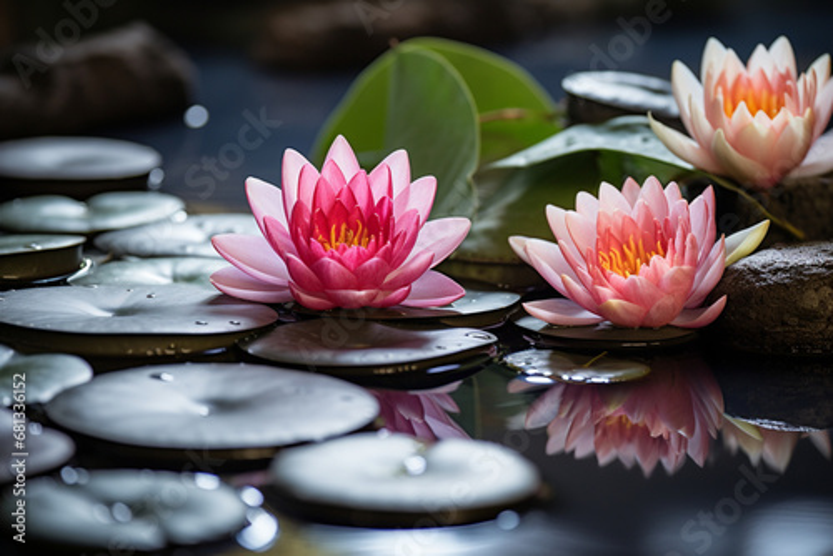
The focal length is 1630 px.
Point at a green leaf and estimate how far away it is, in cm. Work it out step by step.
Position in the image: (598, 140)
Edges: (492, 165), (688, 163)
Apparent span = √((688 − 492)² + (165 − 163)²) = 196 px
Physical span ≈ 11.0 cm
Distance from the camera = focal length × physical span / apparent span = 1630 × 11.0 / 196 = 91.5 cm
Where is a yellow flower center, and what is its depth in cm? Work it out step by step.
Position in the image: (628, 257)
Edges: (598, 263), (663, 250)
Apparent span = √((663 − 598)² + (263 − 250)²) = 66 px
Physical span ≈ 3.1 cm
Distance from the camera = focal length × physical span / apparent span = 1630 × 3.1 / 66 = 76.6 cm
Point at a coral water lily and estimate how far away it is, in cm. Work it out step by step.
Position in the image: (342, 237)
Edges: (212, 240), (468, 227)
Apparent span = √((468 − 212)² + (240 − 227)²) = 256 px
Physical span ≈ 12.1 cm
Distance from the camera = focal length × physical span / apparent span = 1630 × 12.1 / 256 = 77.0 cm
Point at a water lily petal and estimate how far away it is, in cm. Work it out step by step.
Position in the image: (562, 312)
Edges: (523, 305), (603, 318)
Apparent span = √((603 − 523)² + (318 − 305)²) = 81 px
Physical span ≈ 3.9 cm
Distance from the camera = focal length × physical span / apparent span = 1630 × 3.9 / 81 = 78.5 cm
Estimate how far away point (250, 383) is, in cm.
68.8
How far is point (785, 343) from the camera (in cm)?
76.7
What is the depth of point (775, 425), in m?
0.698
